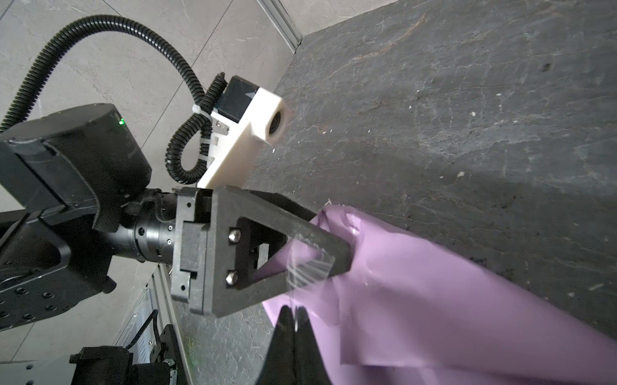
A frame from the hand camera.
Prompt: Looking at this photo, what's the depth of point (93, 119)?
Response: It's about 13.3 cm away.

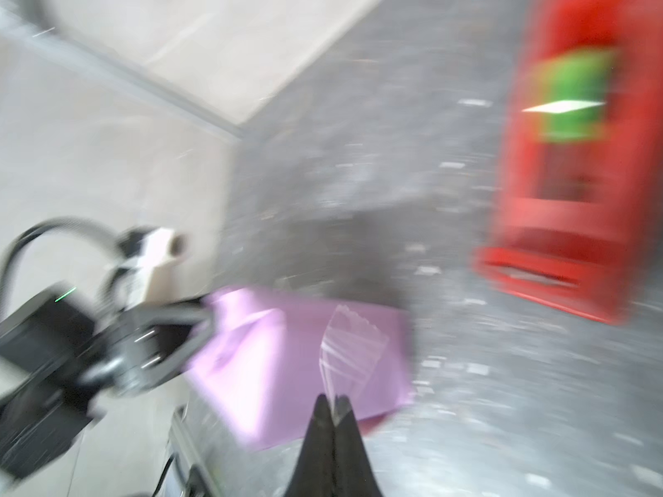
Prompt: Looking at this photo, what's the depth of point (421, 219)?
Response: It's about 26.6 cm away.

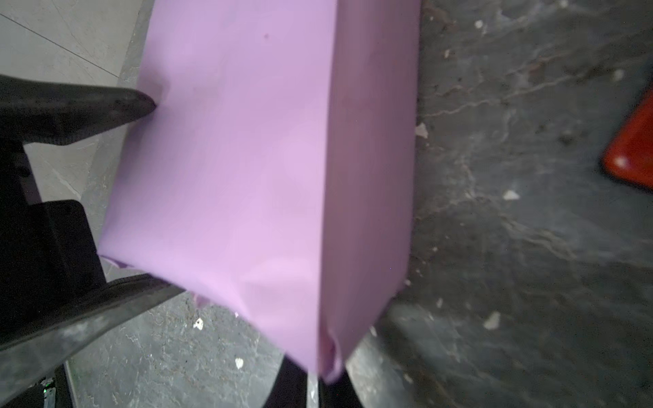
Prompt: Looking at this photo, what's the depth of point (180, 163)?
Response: It's about 8.6 cm away.

